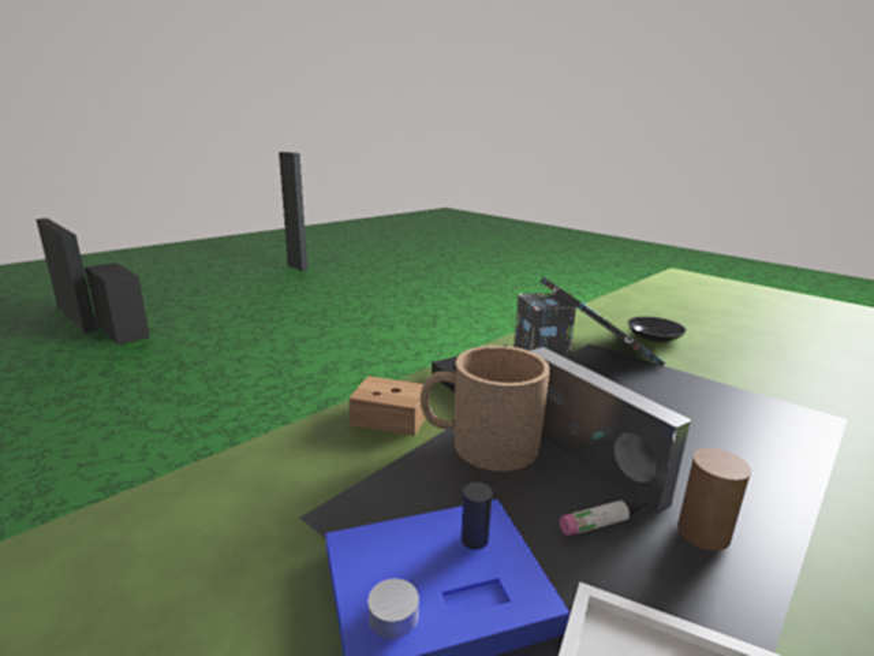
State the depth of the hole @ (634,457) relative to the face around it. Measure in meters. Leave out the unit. 0.018
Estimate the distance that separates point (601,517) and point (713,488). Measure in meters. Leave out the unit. 0.094
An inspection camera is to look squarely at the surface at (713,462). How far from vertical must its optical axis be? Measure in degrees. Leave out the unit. 0
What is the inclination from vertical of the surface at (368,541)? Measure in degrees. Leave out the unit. 90
